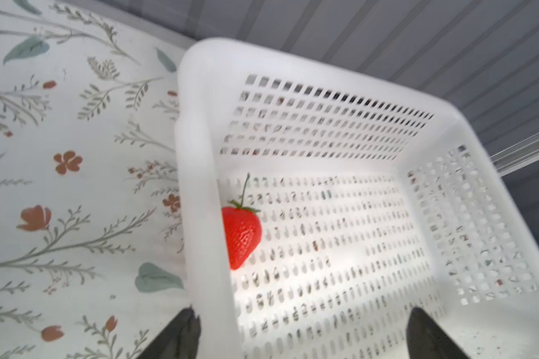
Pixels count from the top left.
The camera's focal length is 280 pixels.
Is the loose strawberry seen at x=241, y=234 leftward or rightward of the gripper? left
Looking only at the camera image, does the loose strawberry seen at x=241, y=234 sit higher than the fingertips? yes
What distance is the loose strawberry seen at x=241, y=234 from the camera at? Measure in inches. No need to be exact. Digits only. 8
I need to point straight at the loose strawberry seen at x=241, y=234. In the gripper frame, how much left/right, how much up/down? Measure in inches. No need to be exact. left 2, then down 2
